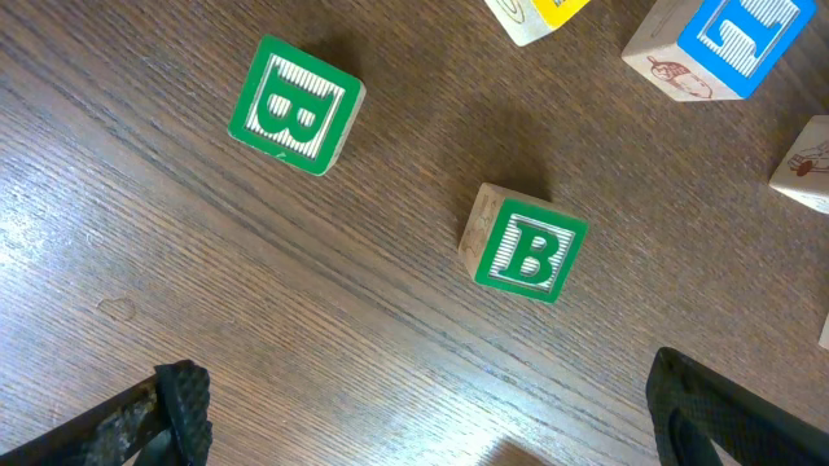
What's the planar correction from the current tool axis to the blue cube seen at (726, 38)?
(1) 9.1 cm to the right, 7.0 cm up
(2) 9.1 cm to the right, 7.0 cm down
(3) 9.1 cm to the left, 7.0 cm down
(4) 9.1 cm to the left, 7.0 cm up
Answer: 1
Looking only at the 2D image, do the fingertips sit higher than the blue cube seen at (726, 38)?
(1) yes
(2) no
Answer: 2
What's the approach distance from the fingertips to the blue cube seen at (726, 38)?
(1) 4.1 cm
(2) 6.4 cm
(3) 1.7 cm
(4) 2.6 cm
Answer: 2
